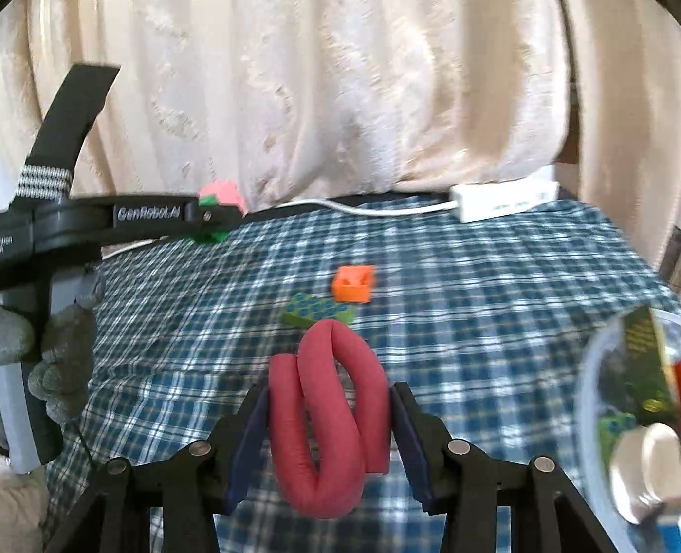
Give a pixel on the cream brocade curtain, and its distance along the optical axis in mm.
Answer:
[330, 77], 309 mm

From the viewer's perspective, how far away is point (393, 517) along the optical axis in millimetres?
124

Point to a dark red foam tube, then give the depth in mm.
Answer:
[325,417], 95 mm

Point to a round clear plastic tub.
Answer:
(593, 383)

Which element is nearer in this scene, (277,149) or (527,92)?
(527,92)

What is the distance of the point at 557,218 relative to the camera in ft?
1.14

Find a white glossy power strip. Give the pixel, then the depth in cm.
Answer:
[506, 198], 36.0 cm

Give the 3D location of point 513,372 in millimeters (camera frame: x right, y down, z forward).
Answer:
(127, 66, 184)

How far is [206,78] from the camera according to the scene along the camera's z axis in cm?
36.8

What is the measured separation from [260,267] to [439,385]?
0.26 m

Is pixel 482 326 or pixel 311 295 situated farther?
pixel 311 295

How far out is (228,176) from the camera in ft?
1.56

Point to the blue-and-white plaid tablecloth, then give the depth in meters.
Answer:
[501, 320], 0.226 meters

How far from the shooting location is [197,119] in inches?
16.18

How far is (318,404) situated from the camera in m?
0.10

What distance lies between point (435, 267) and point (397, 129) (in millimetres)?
199

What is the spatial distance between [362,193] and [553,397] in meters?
0.40

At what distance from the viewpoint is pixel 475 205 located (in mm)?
359

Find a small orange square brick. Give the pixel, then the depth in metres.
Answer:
(353, 284), 0.271 metres

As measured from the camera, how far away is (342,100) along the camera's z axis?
12.94 inches

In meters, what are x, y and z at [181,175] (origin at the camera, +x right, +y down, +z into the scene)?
(-0.285, -0.191, 0.472)

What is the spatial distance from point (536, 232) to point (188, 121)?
1.788ft
